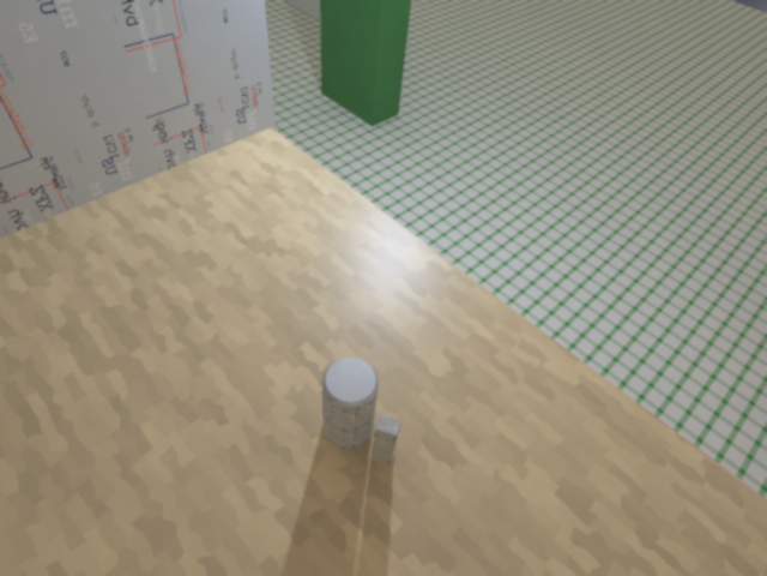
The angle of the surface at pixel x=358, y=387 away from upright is 90 degrees.
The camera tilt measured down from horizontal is 49 degrees.
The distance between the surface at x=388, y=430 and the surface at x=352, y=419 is 4.4 centimetres.
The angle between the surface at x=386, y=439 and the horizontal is 89 degrees.
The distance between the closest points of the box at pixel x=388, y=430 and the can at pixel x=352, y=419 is 1.2 centimetres.
